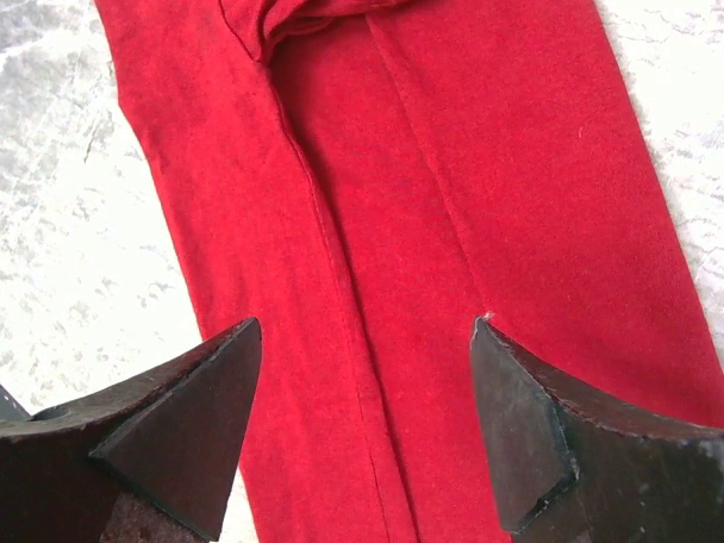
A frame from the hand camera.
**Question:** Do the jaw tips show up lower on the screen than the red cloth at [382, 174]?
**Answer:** Yes.

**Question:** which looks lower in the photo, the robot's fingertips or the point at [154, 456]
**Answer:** The point at [154, 456].

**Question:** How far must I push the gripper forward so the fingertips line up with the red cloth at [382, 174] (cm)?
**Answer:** 11.5cm.

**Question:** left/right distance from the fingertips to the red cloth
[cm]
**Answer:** Right 0.6cm.

